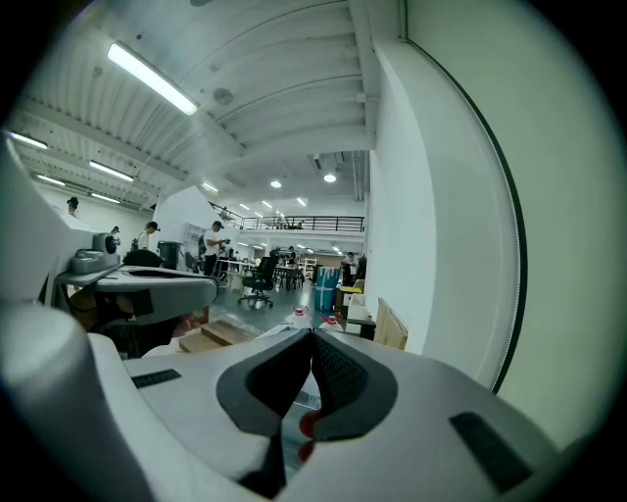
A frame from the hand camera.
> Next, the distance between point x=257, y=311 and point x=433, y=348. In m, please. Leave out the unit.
2.936
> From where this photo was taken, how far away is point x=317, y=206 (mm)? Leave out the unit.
6691
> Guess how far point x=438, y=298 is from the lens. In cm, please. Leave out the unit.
21.5
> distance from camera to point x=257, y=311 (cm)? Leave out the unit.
265.2
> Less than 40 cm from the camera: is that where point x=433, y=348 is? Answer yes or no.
Yes
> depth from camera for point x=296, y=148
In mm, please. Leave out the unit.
1768
